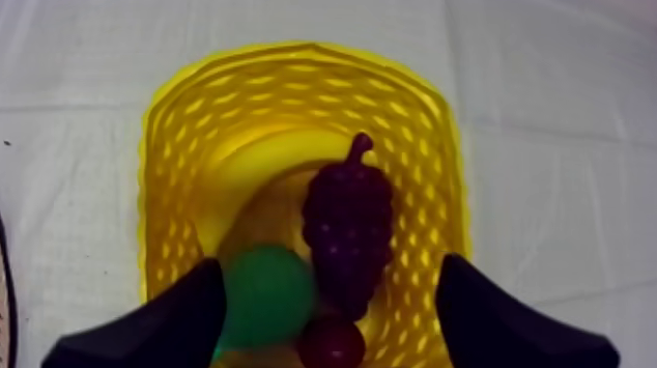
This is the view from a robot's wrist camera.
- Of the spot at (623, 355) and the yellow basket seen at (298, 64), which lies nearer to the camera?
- the yellow basket seen at (298, 64)
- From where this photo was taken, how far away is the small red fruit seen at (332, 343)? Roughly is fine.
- around 26 cm
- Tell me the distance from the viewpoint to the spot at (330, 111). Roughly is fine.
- around 28 cm
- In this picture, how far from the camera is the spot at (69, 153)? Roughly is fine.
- around 28 cm
